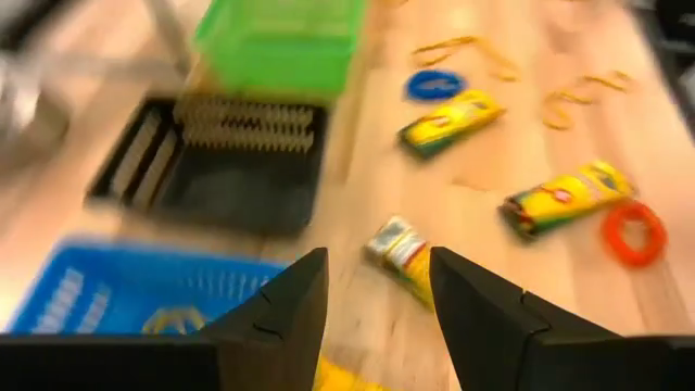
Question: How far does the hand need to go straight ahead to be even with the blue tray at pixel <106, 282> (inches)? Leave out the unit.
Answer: 4

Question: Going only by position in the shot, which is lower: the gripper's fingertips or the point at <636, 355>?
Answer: the point at <636, 355>

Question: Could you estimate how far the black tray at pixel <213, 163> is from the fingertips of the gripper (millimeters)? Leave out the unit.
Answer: 246

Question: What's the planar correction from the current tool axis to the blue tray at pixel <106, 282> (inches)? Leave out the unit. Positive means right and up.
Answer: [-7, -3]

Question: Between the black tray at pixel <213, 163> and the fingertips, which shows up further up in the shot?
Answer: the black tray at pixel <213, 163>

